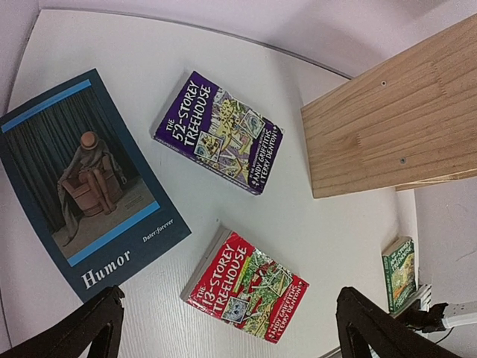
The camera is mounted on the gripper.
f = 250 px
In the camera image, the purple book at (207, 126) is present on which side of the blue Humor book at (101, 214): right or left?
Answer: Right
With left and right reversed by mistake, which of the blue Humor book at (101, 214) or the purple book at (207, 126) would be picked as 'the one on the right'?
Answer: The blue Humor book
